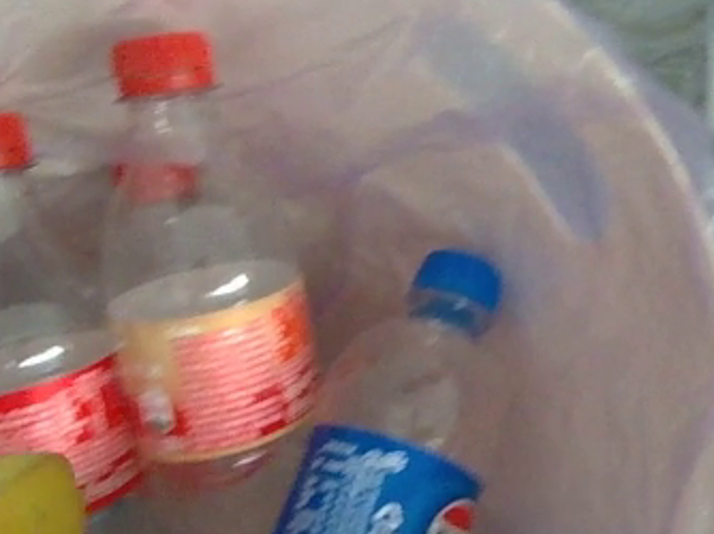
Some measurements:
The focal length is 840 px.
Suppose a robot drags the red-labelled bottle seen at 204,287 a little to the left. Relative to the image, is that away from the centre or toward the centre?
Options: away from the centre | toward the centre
away from the centre
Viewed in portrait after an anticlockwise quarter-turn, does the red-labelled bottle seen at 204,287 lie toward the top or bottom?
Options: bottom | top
bottom
